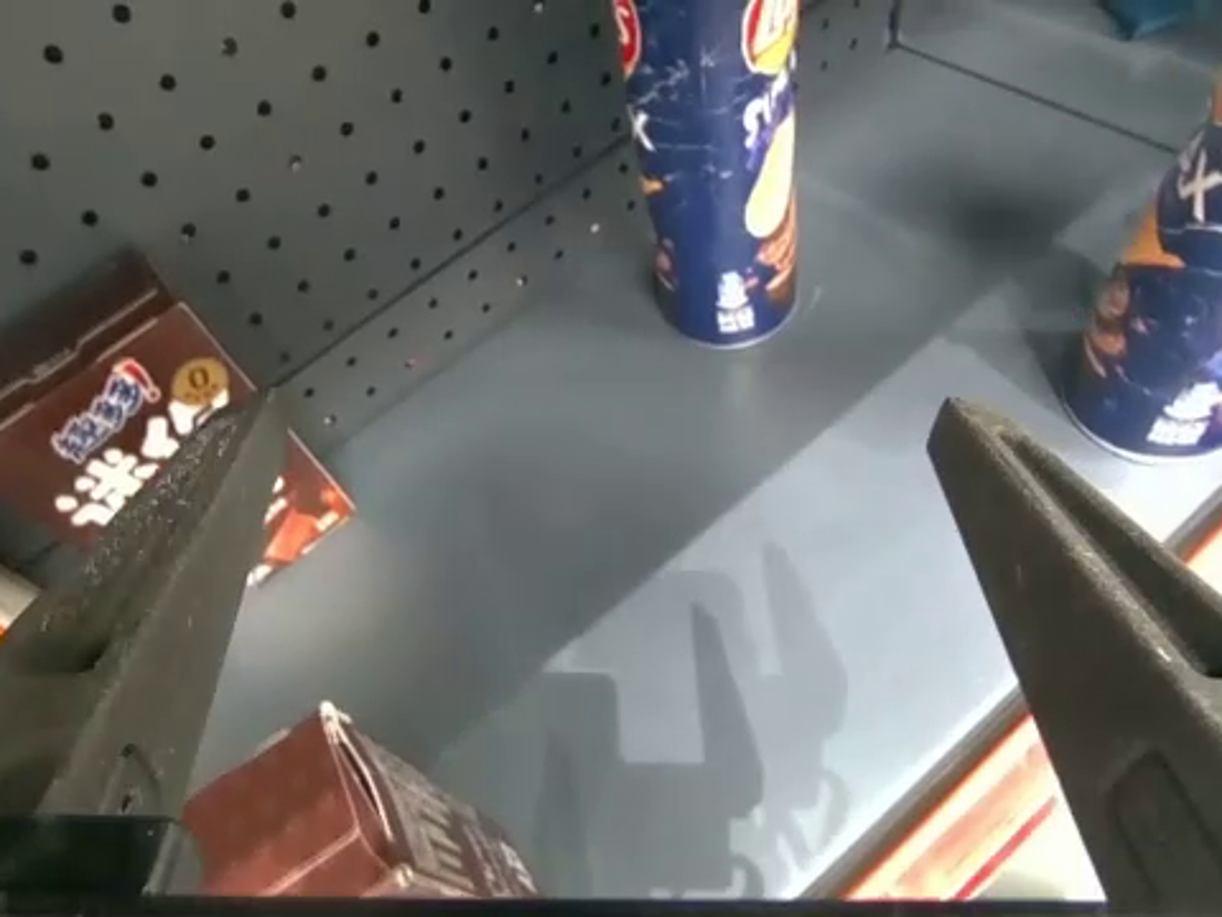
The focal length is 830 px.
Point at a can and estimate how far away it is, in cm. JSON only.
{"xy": [709, 49], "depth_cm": 27.3}
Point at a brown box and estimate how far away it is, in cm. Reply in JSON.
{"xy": [324, 824], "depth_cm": 16.8}
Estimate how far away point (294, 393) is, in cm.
38.6
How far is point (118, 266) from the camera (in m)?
0.303
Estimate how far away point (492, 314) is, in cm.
43.0
